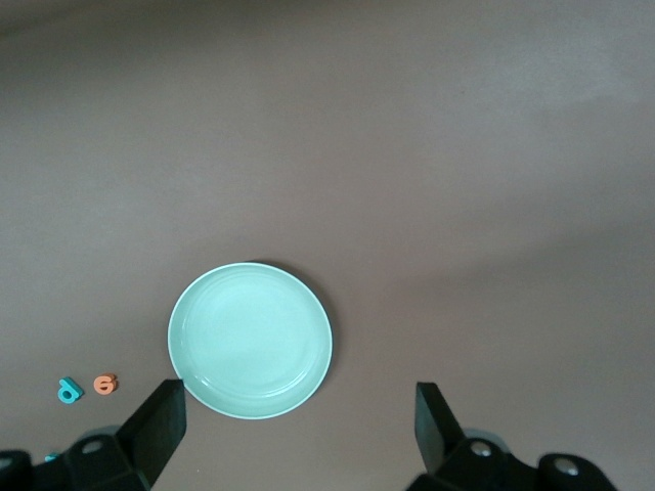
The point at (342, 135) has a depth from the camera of 18.3 inches.
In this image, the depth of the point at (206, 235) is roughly 19.1 inches.
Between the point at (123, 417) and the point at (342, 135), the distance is 18.3 inches.
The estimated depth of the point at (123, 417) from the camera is 20.6 inches.
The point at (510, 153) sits 18.3 inches from the camera.
